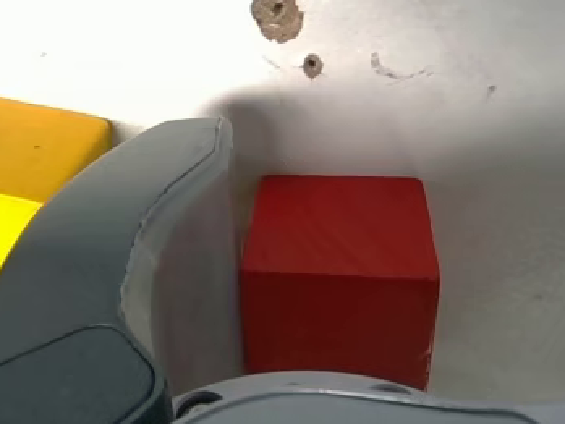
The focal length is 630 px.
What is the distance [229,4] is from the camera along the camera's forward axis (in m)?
0.138

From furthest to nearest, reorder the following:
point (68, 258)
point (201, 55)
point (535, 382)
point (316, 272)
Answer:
1. point (535, 382)
2. point (201, 55)
3. point (316, 272)
4. point (68, 258)

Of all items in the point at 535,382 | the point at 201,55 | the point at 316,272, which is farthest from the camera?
the point at 535,382

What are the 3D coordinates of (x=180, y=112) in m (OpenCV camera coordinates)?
(-0.025, -0.025, 0.154)

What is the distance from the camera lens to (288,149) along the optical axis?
0.157 m

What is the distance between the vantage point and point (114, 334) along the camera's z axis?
74 mm

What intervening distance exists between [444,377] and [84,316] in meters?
0.144

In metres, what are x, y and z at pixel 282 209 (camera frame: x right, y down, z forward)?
(0.000, -0.001, 0.144)

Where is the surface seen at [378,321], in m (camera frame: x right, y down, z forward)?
(0.019, 0.021, 0.128)

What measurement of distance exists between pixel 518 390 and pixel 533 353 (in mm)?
15

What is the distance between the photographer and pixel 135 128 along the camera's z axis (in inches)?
6.19

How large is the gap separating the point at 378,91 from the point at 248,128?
3.2cm

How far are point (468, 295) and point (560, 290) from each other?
0.023 metres

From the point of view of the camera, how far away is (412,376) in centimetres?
13.4

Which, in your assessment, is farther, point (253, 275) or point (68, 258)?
point (253, 275)

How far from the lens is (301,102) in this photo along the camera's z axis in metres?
0.150

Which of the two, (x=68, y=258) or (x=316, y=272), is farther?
(x=316, y=272)

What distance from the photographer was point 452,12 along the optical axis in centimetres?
13.6

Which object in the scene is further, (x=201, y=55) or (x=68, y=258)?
(x=201, y=55)

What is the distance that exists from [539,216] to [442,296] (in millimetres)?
34

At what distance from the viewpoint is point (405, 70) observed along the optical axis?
144 mm

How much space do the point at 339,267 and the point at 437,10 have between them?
0.059 m

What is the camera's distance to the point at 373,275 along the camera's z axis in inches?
4.87
